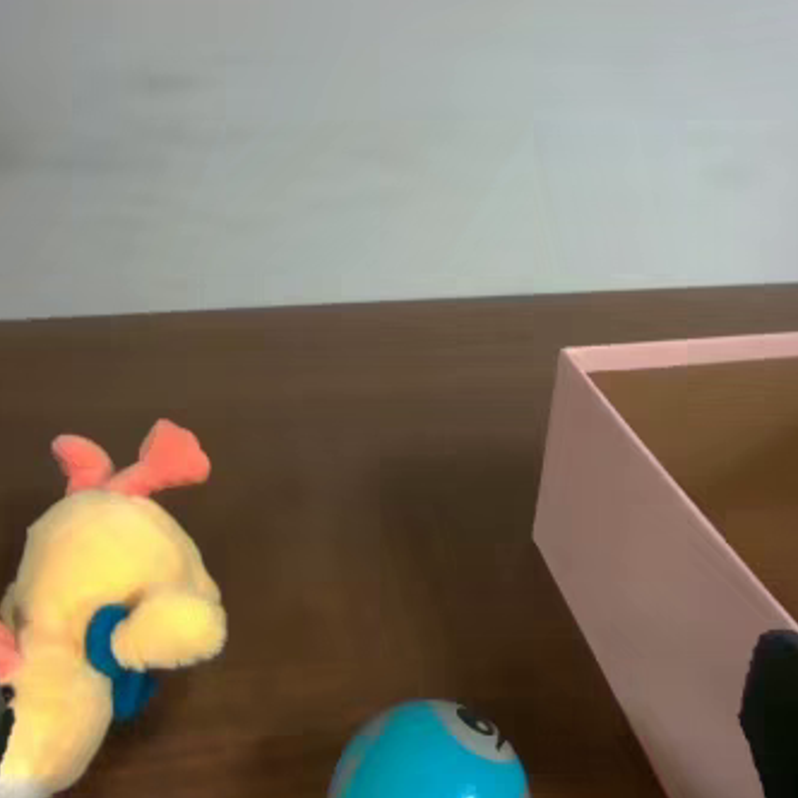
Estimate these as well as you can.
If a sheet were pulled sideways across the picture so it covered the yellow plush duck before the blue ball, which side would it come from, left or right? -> left
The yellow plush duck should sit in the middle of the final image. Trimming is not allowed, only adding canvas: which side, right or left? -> left
